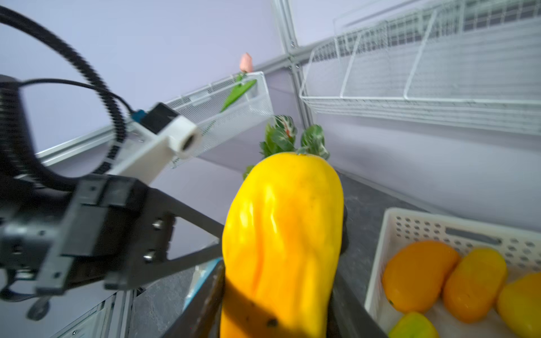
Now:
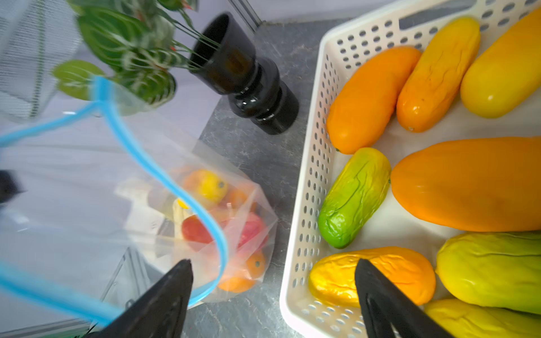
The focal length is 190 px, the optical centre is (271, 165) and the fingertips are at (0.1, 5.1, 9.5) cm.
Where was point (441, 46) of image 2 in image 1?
[479, 262]
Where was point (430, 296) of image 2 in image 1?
out of view
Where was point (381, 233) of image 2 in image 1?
out of view
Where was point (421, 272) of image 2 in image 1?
out of view
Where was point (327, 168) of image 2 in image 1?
[377, 314]
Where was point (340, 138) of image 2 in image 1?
[394, 293]
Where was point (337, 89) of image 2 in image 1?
[391, 251]
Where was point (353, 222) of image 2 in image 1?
out of view
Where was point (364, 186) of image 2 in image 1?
out of view
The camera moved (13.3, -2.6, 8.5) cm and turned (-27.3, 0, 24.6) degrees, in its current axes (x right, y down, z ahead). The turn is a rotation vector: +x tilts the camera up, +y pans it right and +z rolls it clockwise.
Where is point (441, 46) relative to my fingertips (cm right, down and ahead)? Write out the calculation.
In image 1: (479, 262)
Lens distortion: small
Corrected for the turn = (479, 262) rotated by (27.3, 0, -24.6) degrees = (479, 76)
Shift in x = 479 - 441 = 38 px
Pixels from centre = 479 - 271 = 208 px
Depth = (focal length * move right - pixels from centre * move ahead) / shift = (190 * 13.3 - 208 * 8.5) / 38 = (2527 - 1768) / 38 = 759 / 38 = 20.0 cm
Right of the camera ~ 18.0 cm
Down from the camera ~ -11.7 cm
From the fingertips = (right, down, depth) - fingertips = (18.0, -11.7, 20.0) - (0.1, 5.1, 9.5) = (17.9, -16.8, 10.5) cm
Is that point where the fingertips would close? no
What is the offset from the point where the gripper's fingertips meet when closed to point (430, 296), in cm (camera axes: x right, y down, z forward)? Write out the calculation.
In image 1: out of view, so can't triangulate
Depth by eye ~ 16.0 cm
Right of the camera ~ 13.5 cm
Down from the camera ~ 10.4 cm
From the fingertips = (right, down, depth) - fingertips = (13.5, 10.4, 16.0) - (0.1, 5.1, 9.5) = (13.4, 5.3, 6.5) cm
Is that point where the fingertips would close? no
